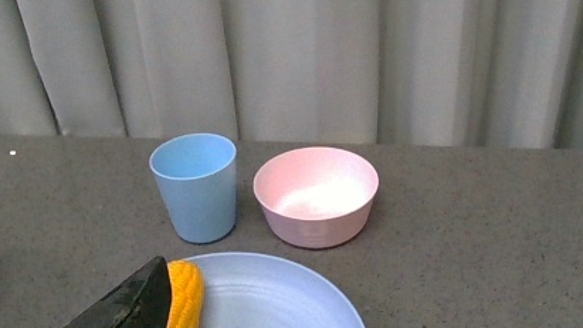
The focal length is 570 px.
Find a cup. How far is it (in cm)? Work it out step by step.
Pixel: (192, 165)
Endpoints: (192, 134), (192, 242)
Apparent span = 242 − 134 = 108 px
Actual span ≈ 10.2 cm
Depth = focal length × actual span ÷ apparent span = 570 × 10.2 ÷ 108 = 53.8 cm
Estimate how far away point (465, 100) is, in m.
0.666
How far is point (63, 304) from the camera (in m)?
0.469
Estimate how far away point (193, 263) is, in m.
0.470
